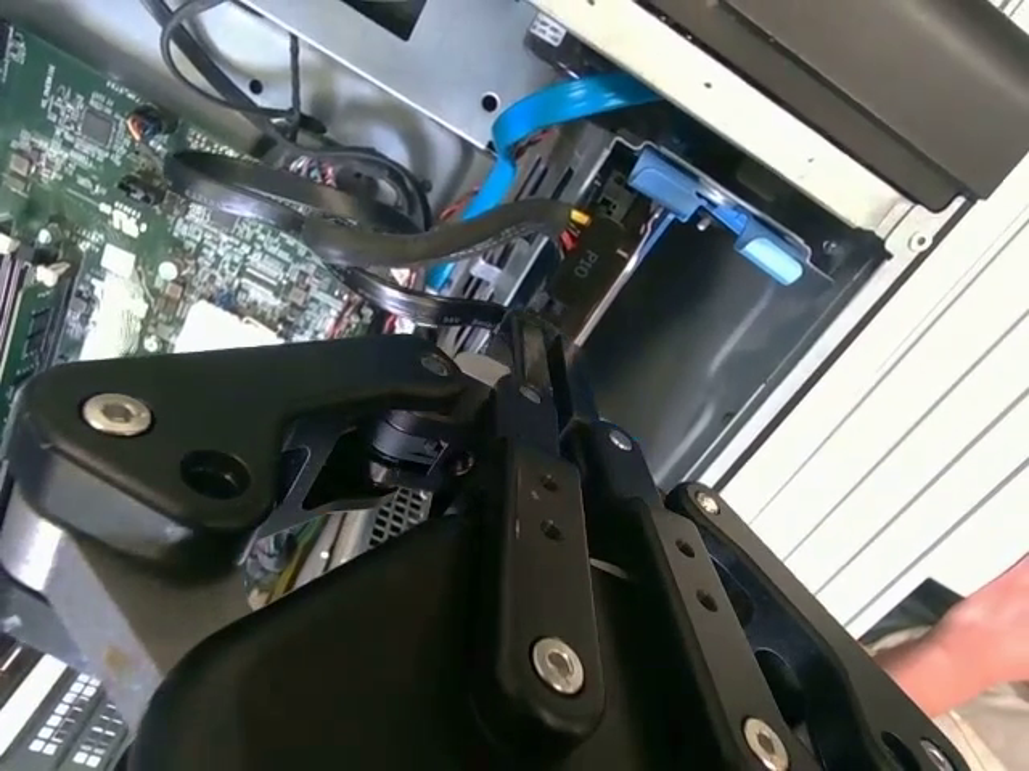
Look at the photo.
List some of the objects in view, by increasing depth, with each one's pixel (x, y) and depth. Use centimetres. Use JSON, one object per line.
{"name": "open metal computer case", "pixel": [869, 132], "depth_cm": 13.1}
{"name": "blue flat cable", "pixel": [561, 101], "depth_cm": 13.6}
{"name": "blue plastic latch", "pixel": [653, 175], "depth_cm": 14.4}
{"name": "green circuit board", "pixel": [98, 272], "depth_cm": 29.7}

